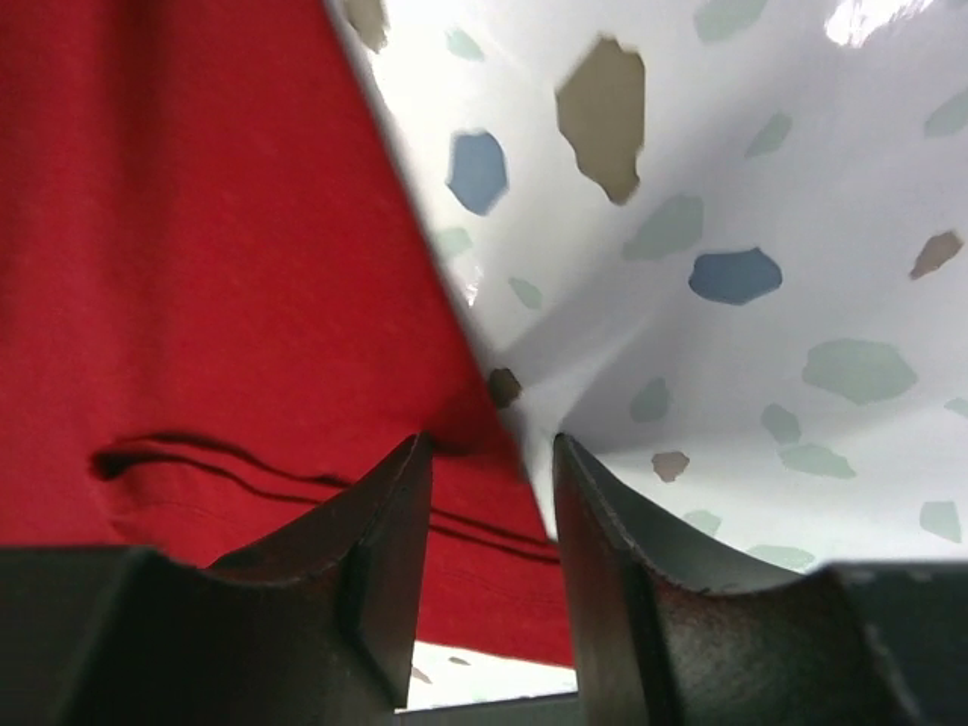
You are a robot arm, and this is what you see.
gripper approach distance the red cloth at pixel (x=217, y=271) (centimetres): 2.5
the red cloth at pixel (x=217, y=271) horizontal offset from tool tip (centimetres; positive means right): -6.4
